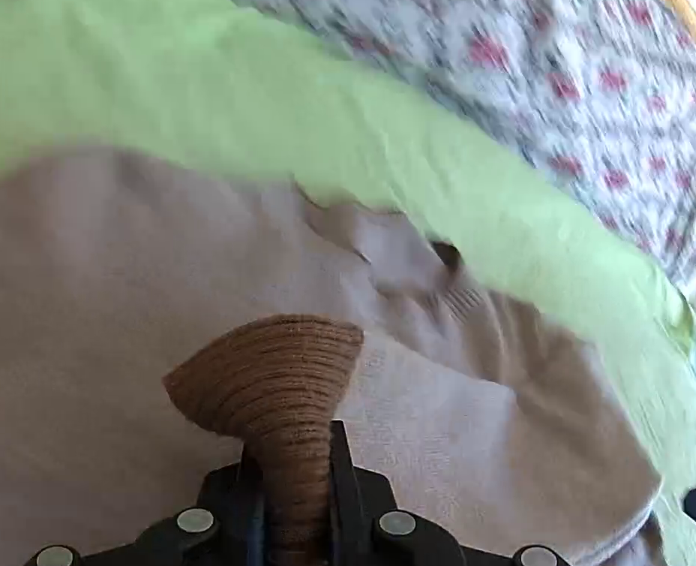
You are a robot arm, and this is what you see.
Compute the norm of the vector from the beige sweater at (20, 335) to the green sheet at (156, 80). Somewhere around 23.3 cm.
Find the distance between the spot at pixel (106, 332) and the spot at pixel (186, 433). Roughly 5.4 cm.
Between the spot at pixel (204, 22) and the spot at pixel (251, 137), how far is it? Roughly 12.2 cm.
